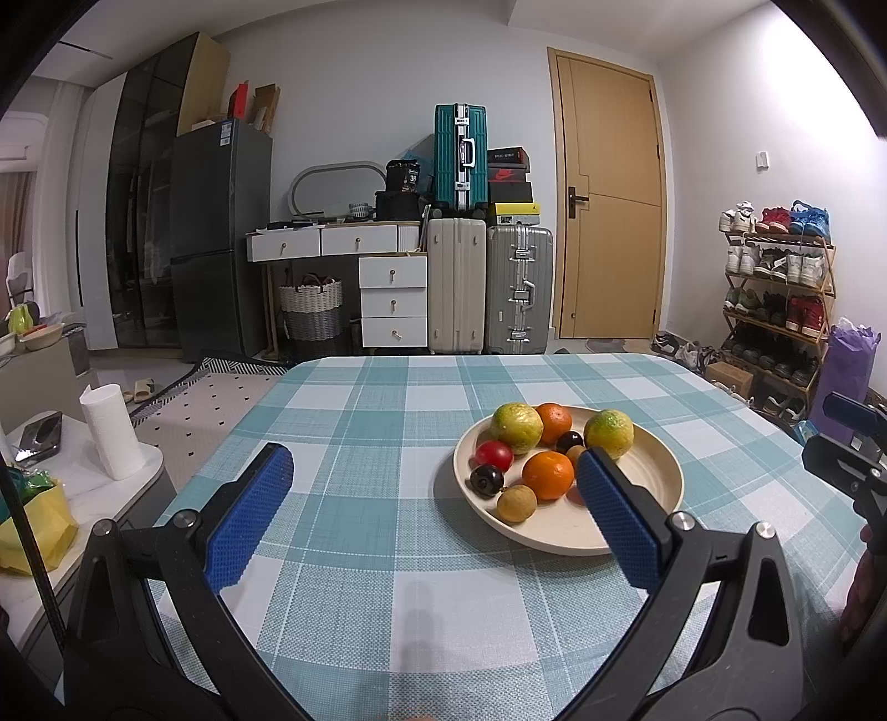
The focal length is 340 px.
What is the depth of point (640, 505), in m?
0.063
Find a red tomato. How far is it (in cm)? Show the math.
Location: (497, 454)
Edges: (476, 449), (513, 460)
Apparent size = sqrt((513 - 476)^2 + (460 - 449)^2) = 39 px
Actual size ≈ 3.2 cm
Distance = focal length * actual size / apparent size = 340 * 3.2 / 39 = 27.9 cm
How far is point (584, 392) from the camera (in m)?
0.438
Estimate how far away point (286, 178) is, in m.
1.943
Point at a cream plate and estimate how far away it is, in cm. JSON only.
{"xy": [561, 527], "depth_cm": 20.9}
